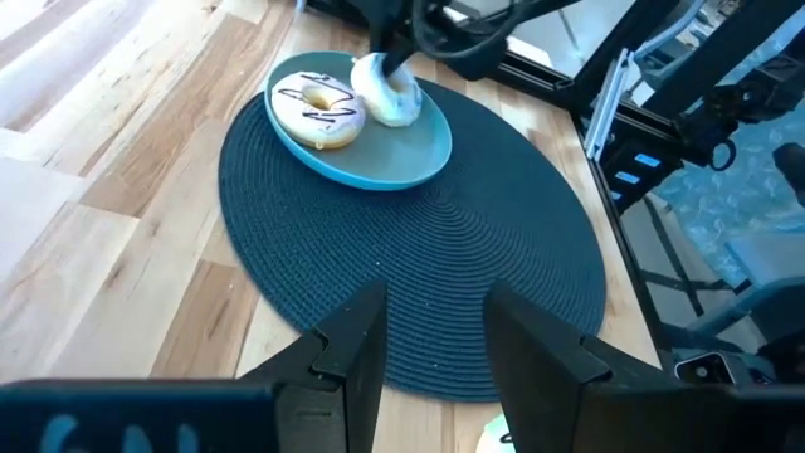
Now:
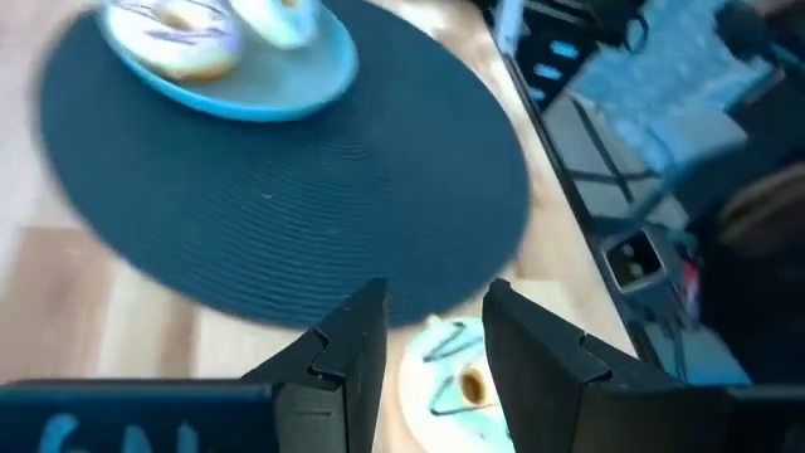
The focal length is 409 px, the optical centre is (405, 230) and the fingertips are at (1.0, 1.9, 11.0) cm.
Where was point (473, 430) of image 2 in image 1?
out of view
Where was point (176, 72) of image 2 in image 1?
[317, 143]
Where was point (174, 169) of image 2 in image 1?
[305, 225]
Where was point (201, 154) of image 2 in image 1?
[325, 213]
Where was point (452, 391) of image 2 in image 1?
out of view
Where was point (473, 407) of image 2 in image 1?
out of view
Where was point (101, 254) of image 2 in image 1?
[250, 291]
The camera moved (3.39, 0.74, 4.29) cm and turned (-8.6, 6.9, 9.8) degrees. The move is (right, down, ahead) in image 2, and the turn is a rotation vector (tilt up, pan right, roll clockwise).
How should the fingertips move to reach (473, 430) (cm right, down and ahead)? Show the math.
In image 1: out of view, so can't triangulate
Depth by eye: about 21.1 cm
Right of the camera = (x - centre x) * depth / focal length = (473 - 405) * 21.1 / 409 = 3.5 cm
Down from the camera = (y - centre y) * depth / focal length = (430 - 230) * 21.1 / 409 = 10.3 cm
From the fingertips = (right, down, depth) - fingertips = (3.5, 10.3, 21.1) - (1.0, 1.9, 11.0) = (2.5, 8.4, 10.1) cm
Between the fingers? no
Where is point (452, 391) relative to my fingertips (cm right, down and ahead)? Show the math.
In image 1: out of view, so can't triangulate
Depth by eye: about 21.9 cm
Right of the camera = (x - centre x) * depth / focal length = (452 - 405) * 21.9 / 409 = 2.5 cm
Down from the camera = (y - centre y) * depth / focal length = (391 - 230) * 21.9 / 409 = 8.6 cm
From the fingertips = (right, down, depth) - fingertips = (2.5, 8.6, 21.9) - (1.0, 1.9, 11.0) = (1.5, 6.7, 10.9) cm
Between the fingers? no
